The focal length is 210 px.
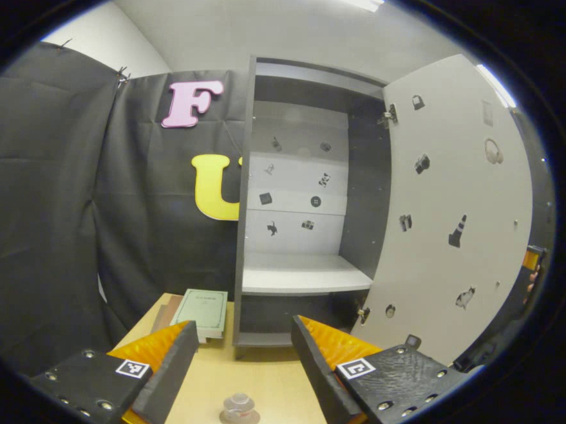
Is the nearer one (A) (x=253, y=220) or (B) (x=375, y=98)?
(B) (x=375, y=98)

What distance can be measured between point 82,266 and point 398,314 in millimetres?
1155

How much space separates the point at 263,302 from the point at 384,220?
519 millimetres

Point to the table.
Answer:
(278, 377)

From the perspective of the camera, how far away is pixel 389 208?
481 mm

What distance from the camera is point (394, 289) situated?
400 mm

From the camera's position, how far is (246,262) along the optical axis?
0.611 meters

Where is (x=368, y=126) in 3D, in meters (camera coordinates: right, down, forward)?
(0.294, -0.314, 0.582)

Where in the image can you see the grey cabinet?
[307, 273]

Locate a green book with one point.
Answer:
(202, 310)

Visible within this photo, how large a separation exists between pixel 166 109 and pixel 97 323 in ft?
4.261

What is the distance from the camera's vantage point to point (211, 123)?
87.3cm

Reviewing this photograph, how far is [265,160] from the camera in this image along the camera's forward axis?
71.6 cm

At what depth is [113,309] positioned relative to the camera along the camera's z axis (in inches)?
27.62

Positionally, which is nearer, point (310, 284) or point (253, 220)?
point (310, 284)

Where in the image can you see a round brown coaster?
[242,423]

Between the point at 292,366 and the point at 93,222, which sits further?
the point at 93,222

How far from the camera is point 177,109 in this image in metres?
0.831

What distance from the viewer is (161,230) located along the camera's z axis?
80.8 centimetres

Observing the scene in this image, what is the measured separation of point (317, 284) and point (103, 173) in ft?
3.468

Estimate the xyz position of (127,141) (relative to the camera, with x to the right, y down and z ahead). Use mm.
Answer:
(-742, -418, 743)
